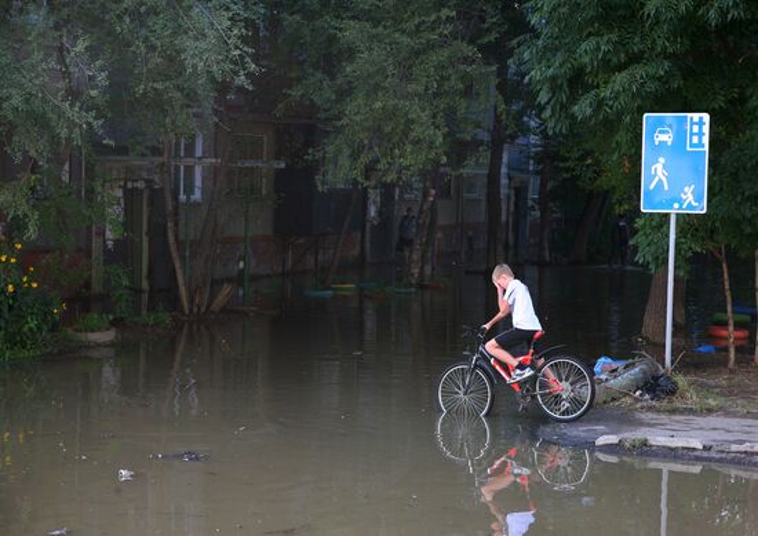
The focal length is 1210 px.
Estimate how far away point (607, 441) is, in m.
10.492
